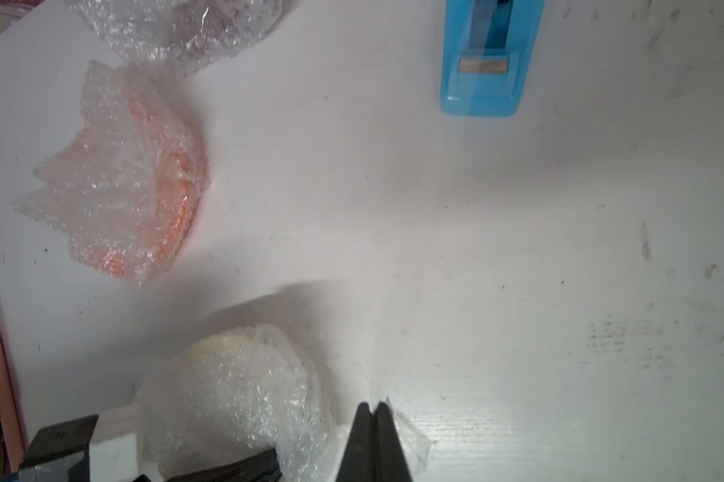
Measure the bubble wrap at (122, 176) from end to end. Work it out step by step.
Physical size ≈ 16.7 cm
Edges: (77, 259), (164, 101)
Size in pixels = √((164 - 77)² + (259 - 101)²) = 180 px
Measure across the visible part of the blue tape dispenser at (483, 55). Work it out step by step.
Physical size ≈ 5.1 cm
Edges: (443, 53), (530, 59)
Size in pixels = √((530 - 443)² + (59 - 53)²) = 87 px
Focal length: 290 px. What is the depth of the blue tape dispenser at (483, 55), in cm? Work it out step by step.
Depth = focal length · physical size / size in pixels = 290 · 5.1 / 87 = 17.0 cm
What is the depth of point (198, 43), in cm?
22.7
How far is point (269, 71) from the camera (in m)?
0.243
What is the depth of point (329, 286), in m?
0.231
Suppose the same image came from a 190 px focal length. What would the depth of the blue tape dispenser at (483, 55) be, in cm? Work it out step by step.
Depth = focal length · physical size / size in pixels = 190 · 5.1 / 87 = 11.1 cm
